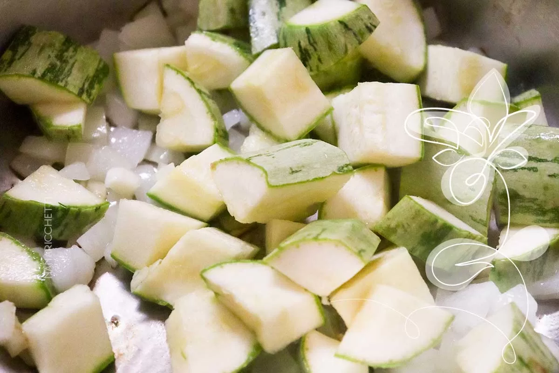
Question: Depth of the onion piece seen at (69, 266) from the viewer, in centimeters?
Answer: 18.3 centimeters

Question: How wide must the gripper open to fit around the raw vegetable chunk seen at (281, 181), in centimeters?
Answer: 1.8 centimeters

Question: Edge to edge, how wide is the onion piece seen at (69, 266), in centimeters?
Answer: 1.3 centimeters

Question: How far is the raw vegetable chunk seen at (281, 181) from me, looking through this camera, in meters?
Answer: 0.160 meters

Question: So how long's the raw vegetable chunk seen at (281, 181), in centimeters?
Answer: 3.3 centimeters

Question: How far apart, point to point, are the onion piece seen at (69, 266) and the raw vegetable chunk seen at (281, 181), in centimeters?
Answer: 6.6 centimeters

